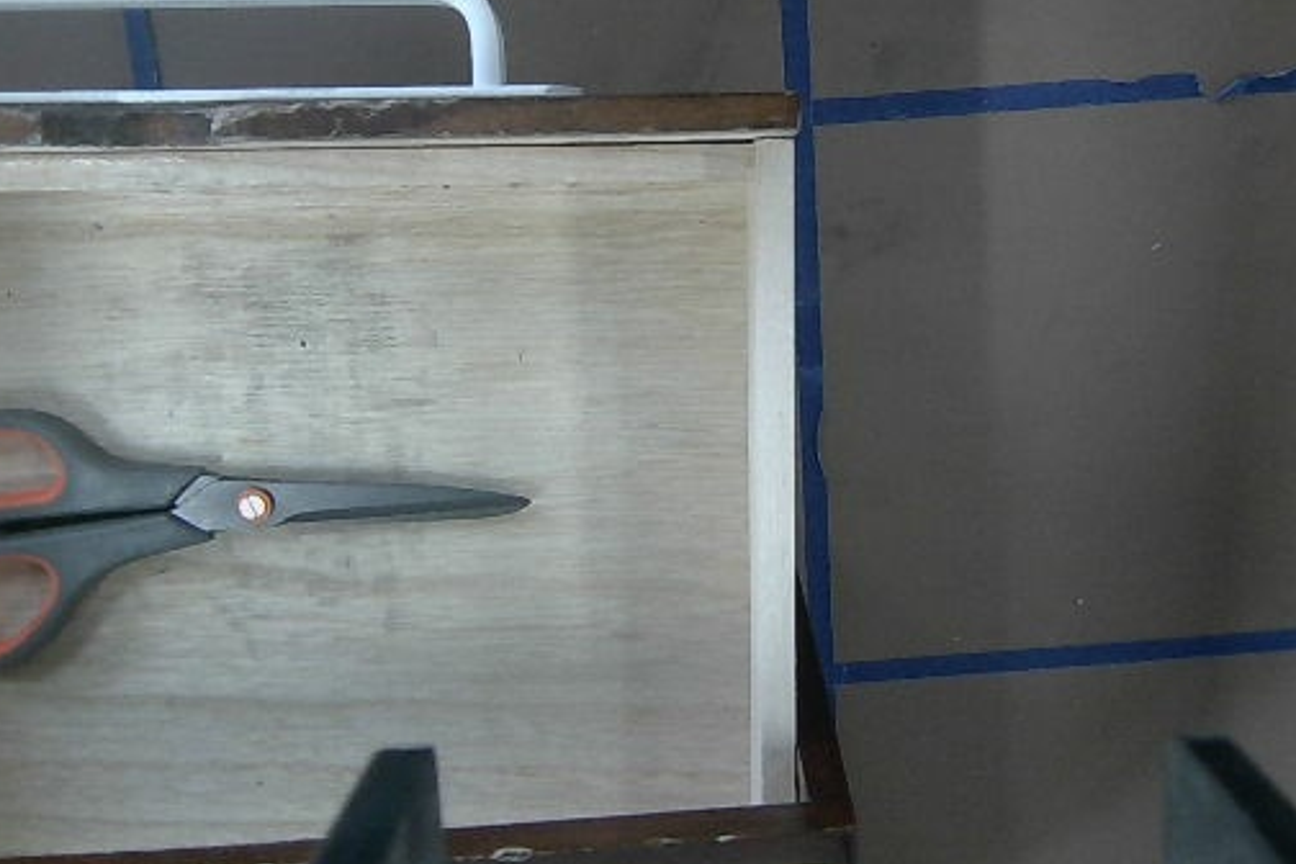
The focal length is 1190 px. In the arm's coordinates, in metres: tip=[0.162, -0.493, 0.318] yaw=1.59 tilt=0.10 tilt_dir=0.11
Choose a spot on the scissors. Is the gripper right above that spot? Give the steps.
Scissors: at (50, 510)
Spot straight below the gripper: (742, 410)
Offset right in the image: about -0.205 m
Offset up in the image: about -0.027 m
Image right, in the arm's axes = (cos(yaw), sin(yaw)) = (cos(1.59), sin(1.59)) = (-0.019, 1.000)
Image up, in the arm's axes = (-sin(yaw), cos(yaw)) = (-1.000, -0.019)
Move = offset right * image right + offset up * image up = -0.205 * (-0.019, 1.000) + (-0.027) * (-1.000, -0.019) = (0.031, -0.204) m
Goal = tip + move = (0.162, -0.493) + (0.031, -0.204) = (0.193, -0.697) m
Length of the move = sqrt(0.031^2 + (-0.204)^2) = 0.206 m
Lined up (within 0.02 m)? 0.206 >= 0.02, so no
